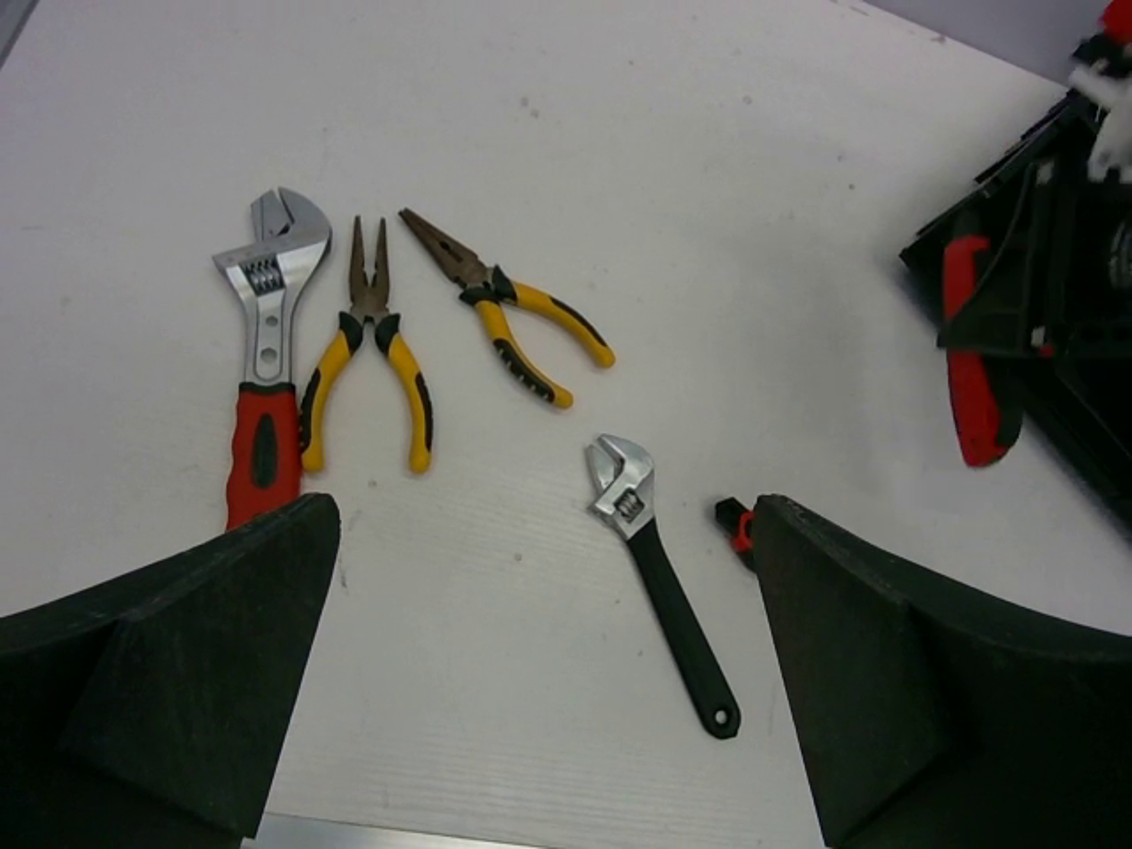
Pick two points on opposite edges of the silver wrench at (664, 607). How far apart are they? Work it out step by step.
True size ≈ 18.1 cm
Edge pixels: (605, 436), (707, 730)
Size in pixels = √((707 − 605)² + (730 − 436)²) = 311 px
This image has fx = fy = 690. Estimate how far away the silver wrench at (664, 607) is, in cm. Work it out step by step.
Depth = focal length × true size / size in pixels = 690 × 18.1 / 311 = 40.2 cm
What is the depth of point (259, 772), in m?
0.113
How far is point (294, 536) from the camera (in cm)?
12.7
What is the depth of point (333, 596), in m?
0.367
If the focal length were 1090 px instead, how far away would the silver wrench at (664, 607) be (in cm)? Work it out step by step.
Depth = focal length × true size / size in pixels = 1090 × 18.1 / 311 = 63.4 cm
